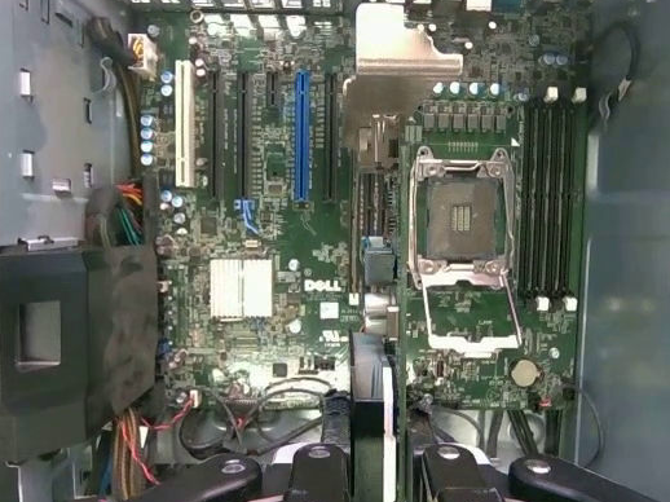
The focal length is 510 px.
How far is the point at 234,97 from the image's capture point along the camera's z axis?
0.365 metres

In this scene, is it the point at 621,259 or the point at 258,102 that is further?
the point at 258,102

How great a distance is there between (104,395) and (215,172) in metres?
0.165

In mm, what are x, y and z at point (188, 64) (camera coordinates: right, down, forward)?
(-100, -128, 352)

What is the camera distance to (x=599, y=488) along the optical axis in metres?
0.089

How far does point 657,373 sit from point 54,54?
0.371 meters

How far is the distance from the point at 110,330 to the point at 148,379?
72 mm

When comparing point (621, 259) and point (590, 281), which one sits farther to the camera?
point (590, 281)

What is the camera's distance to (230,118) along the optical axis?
1.199ft

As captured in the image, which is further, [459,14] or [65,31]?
[459,14]

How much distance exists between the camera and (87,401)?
262 mm

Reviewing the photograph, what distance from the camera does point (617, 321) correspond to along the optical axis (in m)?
0.323

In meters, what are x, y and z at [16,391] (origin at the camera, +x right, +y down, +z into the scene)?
(-0.146, 0.064, 0.234)

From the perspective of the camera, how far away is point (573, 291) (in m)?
0.369

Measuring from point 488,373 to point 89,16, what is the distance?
35.6 centimetres

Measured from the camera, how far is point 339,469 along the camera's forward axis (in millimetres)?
97

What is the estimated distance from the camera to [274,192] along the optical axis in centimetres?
36.7

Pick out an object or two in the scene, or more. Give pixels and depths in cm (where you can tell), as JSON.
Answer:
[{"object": "green motherboard", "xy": [261, 238], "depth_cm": 37.0}, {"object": "gpu", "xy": [374, 392]}]
